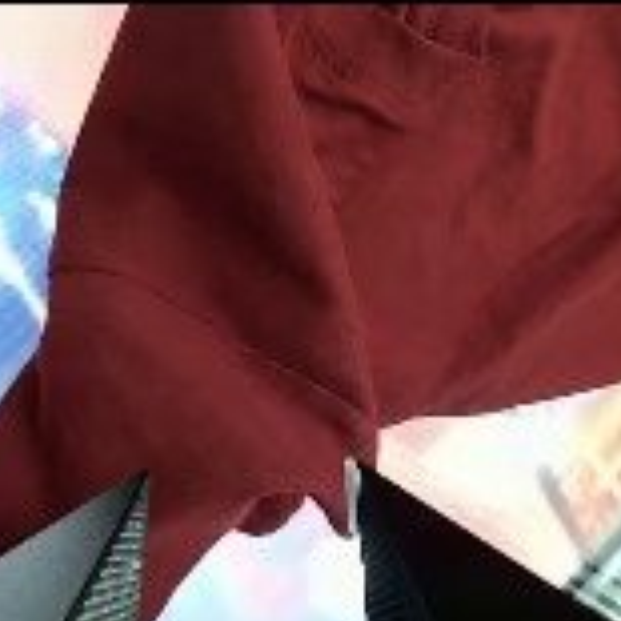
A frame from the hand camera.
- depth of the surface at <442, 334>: 0.367 metres
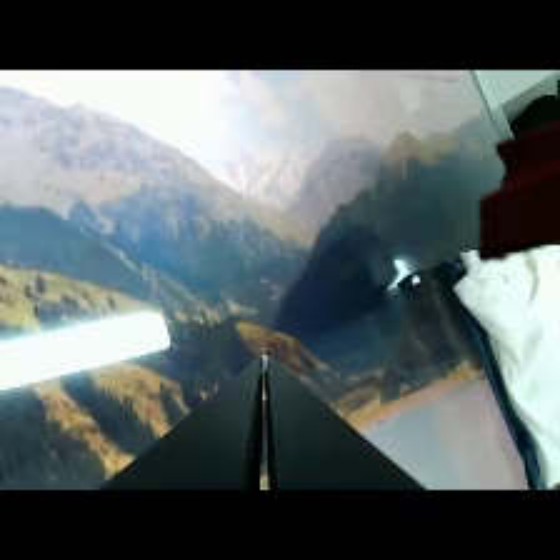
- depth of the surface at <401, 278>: 0.808 metres
